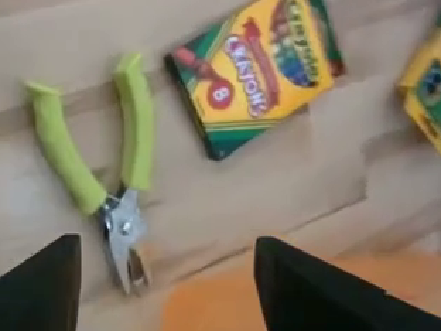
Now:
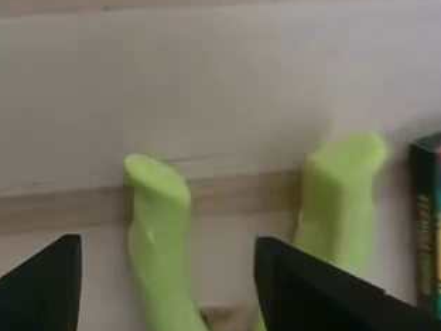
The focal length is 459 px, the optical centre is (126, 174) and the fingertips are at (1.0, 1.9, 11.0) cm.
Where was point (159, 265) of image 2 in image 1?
[56, 136]
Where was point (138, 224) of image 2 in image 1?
[38, 117]
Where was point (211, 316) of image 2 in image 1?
[96, 172]
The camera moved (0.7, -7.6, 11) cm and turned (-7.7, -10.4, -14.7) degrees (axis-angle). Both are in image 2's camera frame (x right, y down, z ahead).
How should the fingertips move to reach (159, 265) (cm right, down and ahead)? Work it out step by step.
Match in image 1: (56, 136)
Lens distortion: small
Corrected for the turn = (56, 136) rotated by (7.7, 10.4, 14.7) degrees = (159, 68)
Disparity in y = 68 - 265 = -197 px
Pixels from centre = 68 - 174 = -106 px
Depth = (focal length * move down - pixels from centre * move ahead) / disparity = (459 * (-7.6) - (-106) * 11) / (-197) = (-3488.4 - (-1166)) / (-197) = -2322.4 / (-197) = 11.8 cm
Right of the camera = (x - centre x) * depth / focal length = (159 - 126) * 11.8 / 459 = 0.8 cm
Down from the camera = (y - centre y) * depth / focal length = (265 - 174) * 11.8 / 459 = 2.3 cm
Offset = (right, down, depth) - fingertips = (0.8, 2.3, 11.8) - (1.0, 1.9, 11.0) = (-0.2, 0.4, 0.8) cm
Between the fingers? maybe
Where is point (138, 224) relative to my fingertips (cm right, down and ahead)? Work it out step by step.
Match in image 1: (38, 117)
Lens distortion: small
Corrected for the turn = (38, 117) rotated by (7.7, 10.4, 14.7) degrees = (146, 44)
Disparity in y = 44 - 224 = -180 px
Pixels from centre = 44 - 174 = -130 px
Depth = (focal length * move down - pixels from centre * move ahead) / disparity = (459 * (-7.6) - (-130) * 11) / (-180) = (-3488.4 - (-1430)) / (-180) = -2058.4 / (-180) = 11.4 cm
Right of the camera = (x - centre x) * depth / focal length = (138 - 126) * 11.4 / 459 = 0.3 cm
Down from the camera = (y - centre y) * depth / focal length = (224 - 174) * 11.4 / 459 = 1.2 cm
Offset = (right, down, depth) - fingertips = (0.3, 1.2, 11.4) - (1.0, 1.9, 11.0) = (-0.7, -0.7, 0.4) cm
Between the fingers? maybe
